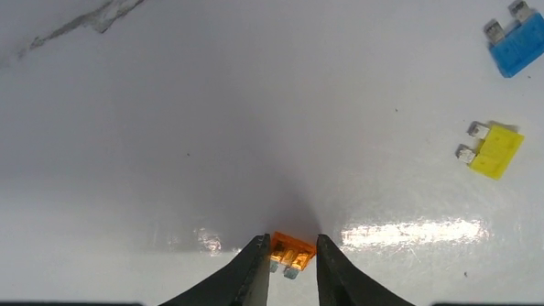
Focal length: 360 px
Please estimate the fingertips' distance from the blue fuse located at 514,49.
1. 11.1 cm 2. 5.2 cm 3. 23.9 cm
1.
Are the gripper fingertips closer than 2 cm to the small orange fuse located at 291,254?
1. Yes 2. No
1.
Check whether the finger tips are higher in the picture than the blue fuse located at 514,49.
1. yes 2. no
2.
